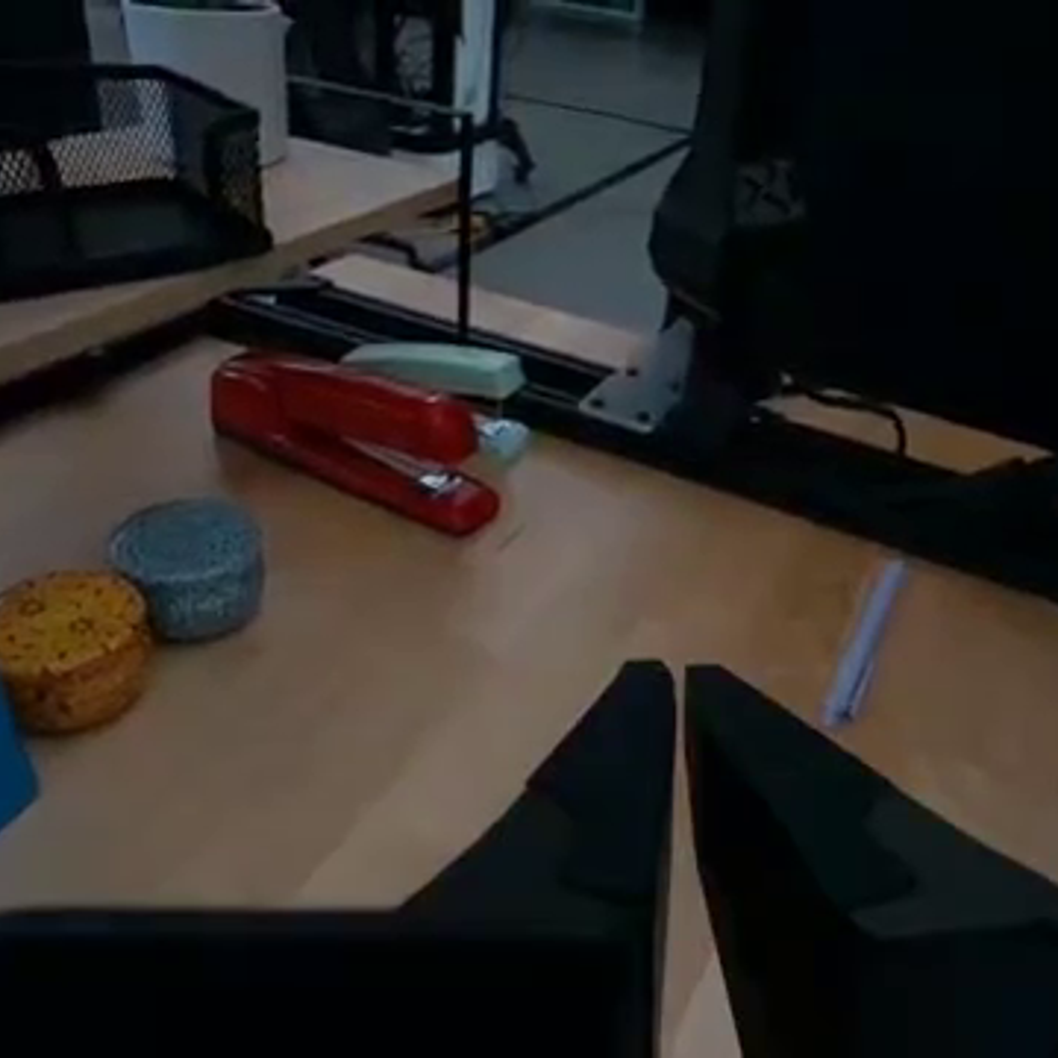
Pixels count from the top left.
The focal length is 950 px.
Does the red stapler have a width larger than 11 centimeters?
No
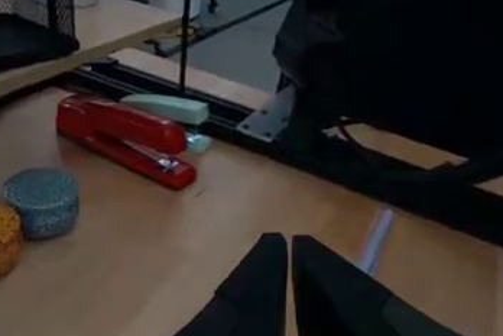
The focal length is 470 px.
Does the blue patterned round tin have a width larger than 3 centimeters?
Yes
